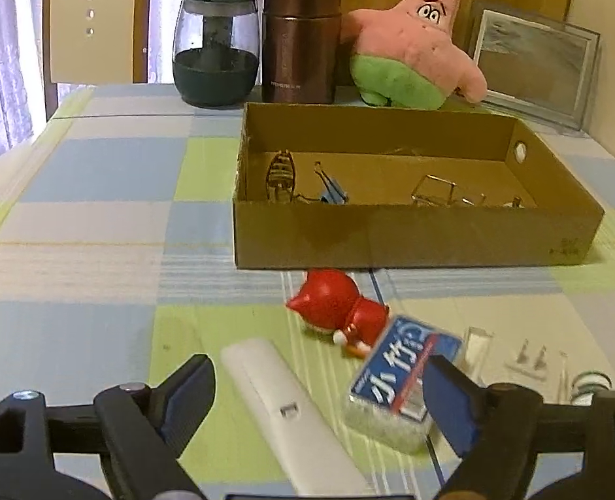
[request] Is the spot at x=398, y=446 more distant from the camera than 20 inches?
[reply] no
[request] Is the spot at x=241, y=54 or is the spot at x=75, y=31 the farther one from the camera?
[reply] spot at x=75, y=31
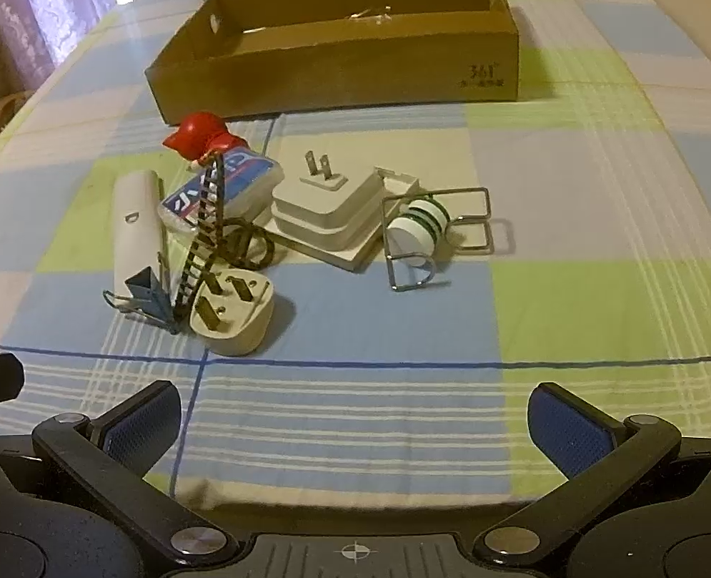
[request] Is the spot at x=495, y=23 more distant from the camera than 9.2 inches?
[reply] yes
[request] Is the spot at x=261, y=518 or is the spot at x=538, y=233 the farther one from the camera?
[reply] spot at x=538, y=233
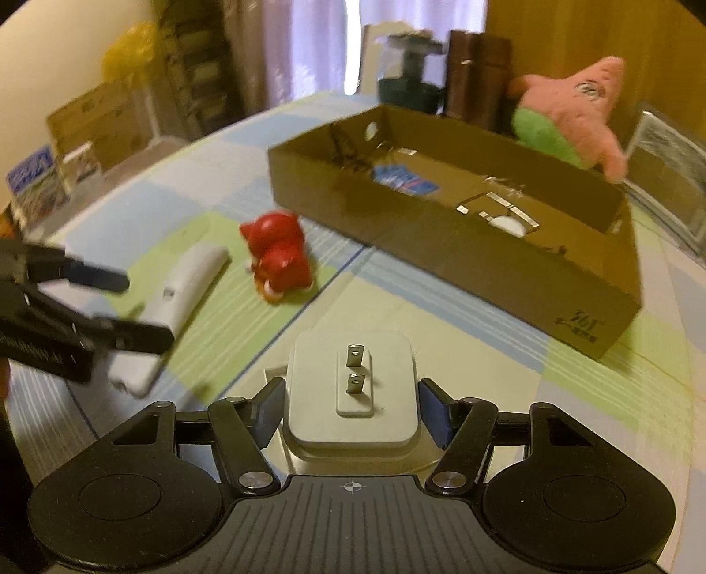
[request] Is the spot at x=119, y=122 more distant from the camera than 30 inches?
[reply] yes
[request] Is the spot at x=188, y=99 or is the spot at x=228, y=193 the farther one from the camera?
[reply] spot at x=188, y=99
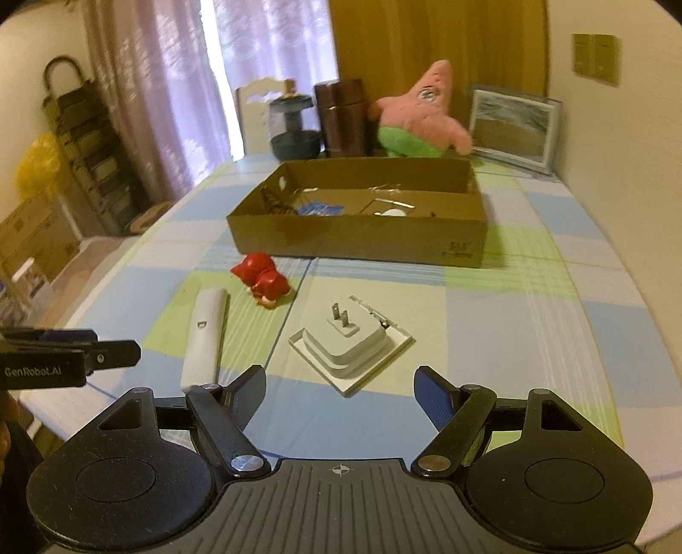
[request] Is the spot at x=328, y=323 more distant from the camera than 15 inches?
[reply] no
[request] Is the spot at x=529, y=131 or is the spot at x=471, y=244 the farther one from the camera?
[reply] spot at x=529, y=131
